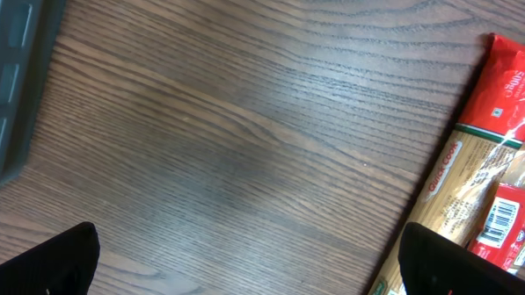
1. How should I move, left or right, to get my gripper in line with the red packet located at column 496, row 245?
Right.
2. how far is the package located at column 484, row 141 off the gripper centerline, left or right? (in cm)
Right by 16.7 centimeters.
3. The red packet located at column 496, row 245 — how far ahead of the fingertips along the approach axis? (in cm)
Roughly 6.7 centimeters.
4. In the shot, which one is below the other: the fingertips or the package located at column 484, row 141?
The fingertips.
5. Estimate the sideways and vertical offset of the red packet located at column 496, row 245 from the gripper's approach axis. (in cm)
Right by 16.8 centimeters, then down by 7.5 centimeters.
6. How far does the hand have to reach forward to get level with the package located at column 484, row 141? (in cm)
Roughly 10.5 centimeters.
